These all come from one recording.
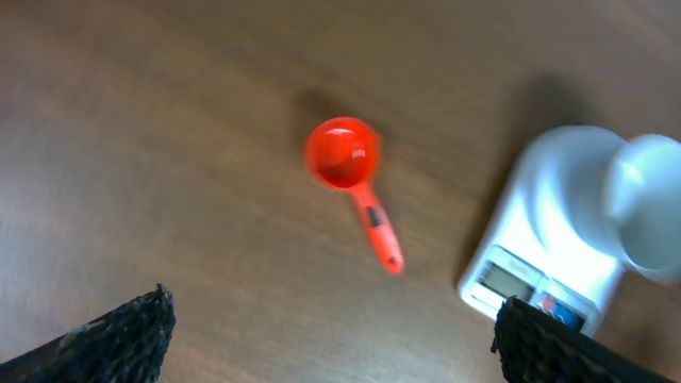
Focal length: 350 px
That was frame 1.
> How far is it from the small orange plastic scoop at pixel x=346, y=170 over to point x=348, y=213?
4.0 cm
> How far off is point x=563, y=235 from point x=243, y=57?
33.5 cm
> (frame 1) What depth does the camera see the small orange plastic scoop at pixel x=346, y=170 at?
29.9 cm
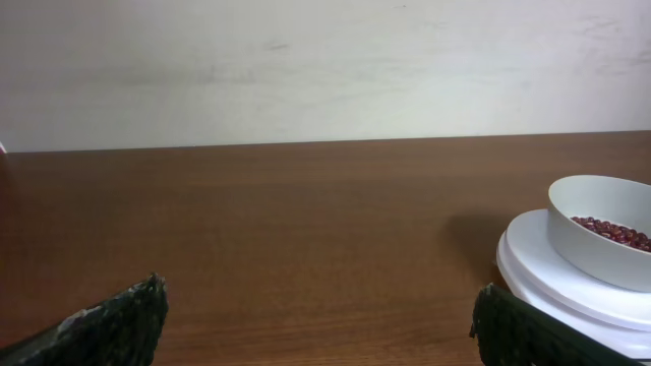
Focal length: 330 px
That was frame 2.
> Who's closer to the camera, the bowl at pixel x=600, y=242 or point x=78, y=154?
the bowl at pixel x=600, y=242
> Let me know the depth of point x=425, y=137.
63.6 cm
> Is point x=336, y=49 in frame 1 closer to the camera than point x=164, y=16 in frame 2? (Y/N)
Y
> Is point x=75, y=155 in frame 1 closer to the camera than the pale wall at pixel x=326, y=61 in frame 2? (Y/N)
Y
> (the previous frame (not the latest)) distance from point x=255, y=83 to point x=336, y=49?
8.1 cm
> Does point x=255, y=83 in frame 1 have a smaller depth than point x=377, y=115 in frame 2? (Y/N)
Y
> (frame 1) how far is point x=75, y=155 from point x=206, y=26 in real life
14.4 cm
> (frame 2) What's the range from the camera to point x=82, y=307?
30.2 cm
